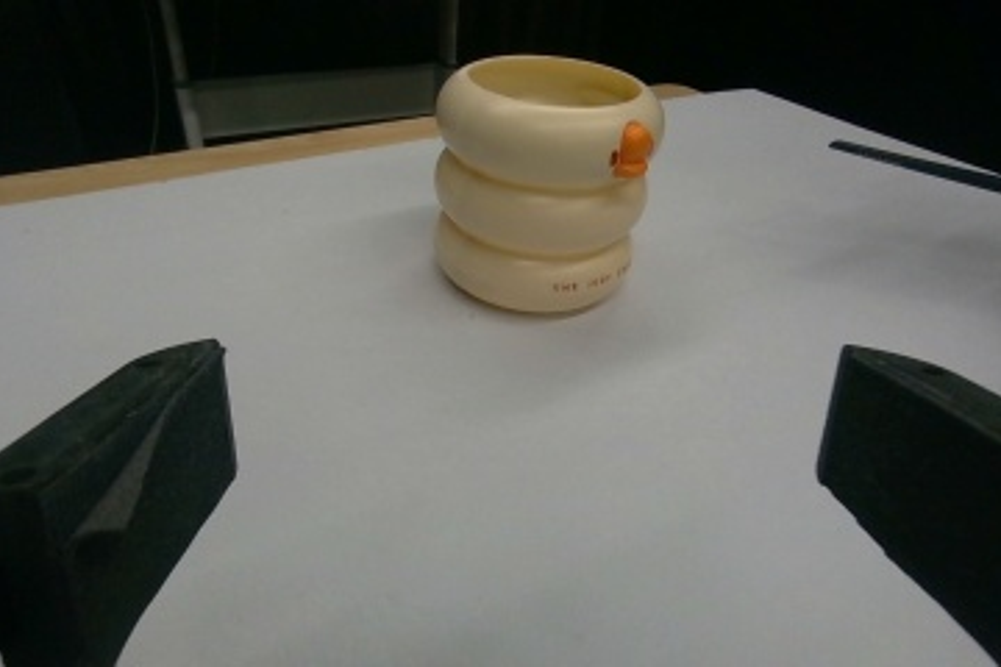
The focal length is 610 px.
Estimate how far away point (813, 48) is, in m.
1.109
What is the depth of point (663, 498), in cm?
21.3
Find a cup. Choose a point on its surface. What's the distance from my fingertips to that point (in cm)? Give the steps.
Where the fingertips would meet: at (519, 374), depth ≈ 11.4 cm
Cup: at (549, 179), depth ≈ 24.6 cm
Ahead = object depth − fingertip depth = 24.6 − 11.4 = 13.2 cm
Right of the fingertips ≈ 2.4 cm
Down from the fingertips ≈ -7.1 cm
Distance = √(ahead² + right² + down²) = √(13.2² + 2.4² + (-7.1)²) = 15.2 cm
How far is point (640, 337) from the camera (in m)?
0.287
